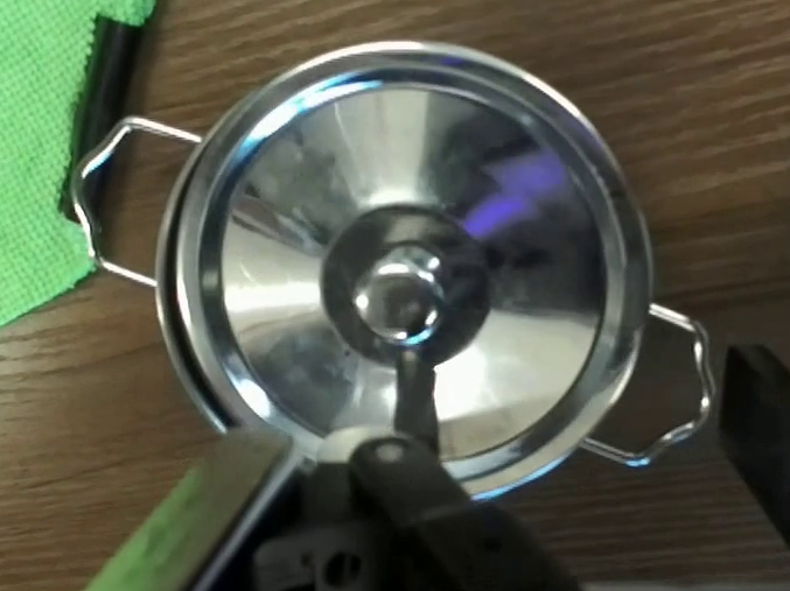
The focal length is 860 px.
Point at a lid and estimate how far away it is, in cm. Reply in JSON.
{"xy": [403, 216], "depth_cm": 18.8}
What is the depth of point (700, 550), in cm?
22.7
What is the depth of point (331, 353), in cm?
19.9
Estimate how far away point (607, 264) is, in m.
0.189
